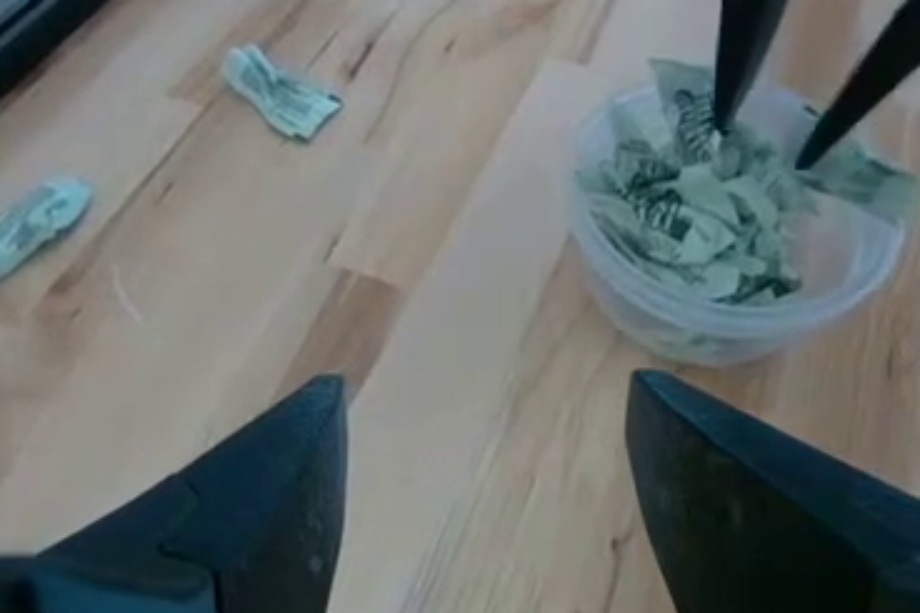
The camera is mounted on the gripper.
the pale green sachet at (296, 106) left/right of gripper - Left.
